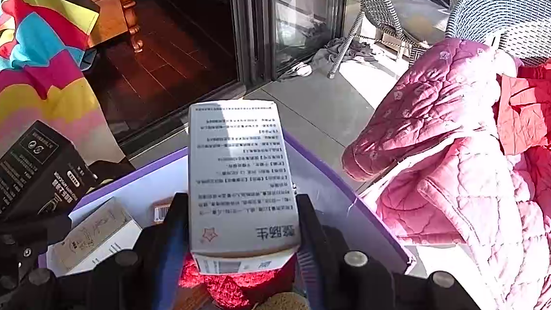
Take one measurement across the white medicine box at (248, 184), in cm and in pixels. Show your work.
Physical span ≈ 3.8 cm
Edge pixels: (188, 189), (291, 182)
Apparent span = sqrt((291 - 188)^2 + (189 - 182)^2) = 103 px
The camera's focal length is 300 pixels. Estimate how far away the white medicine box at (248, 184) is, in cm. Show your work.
Distance = focal length * physical span / apparent span = 300 * 3.8 / 103 = 11.1 cm
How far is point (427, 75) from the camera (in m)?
0.48
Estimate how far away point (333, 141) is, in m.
1.08
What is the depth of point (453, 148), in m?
0.42
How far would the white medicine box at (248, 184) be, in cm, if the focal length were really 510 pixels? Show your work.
Distance = focal length * physical span / apparent span = 510 * 3.8 / 103 = 18.8 cm
